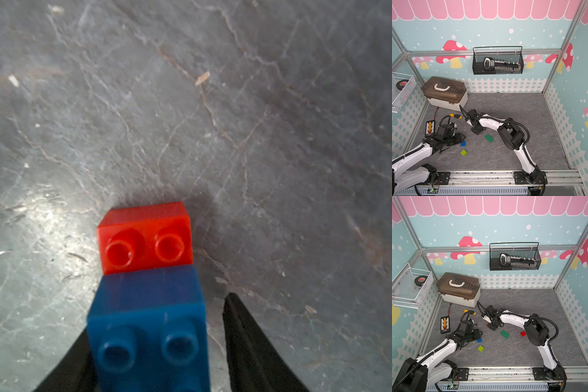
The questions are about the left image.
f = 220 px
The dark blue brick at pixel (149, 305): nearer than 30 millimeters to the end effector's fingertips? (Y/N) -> N.
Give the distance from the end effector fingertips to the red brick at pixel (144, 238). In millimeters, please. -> Around 42 millimeters.
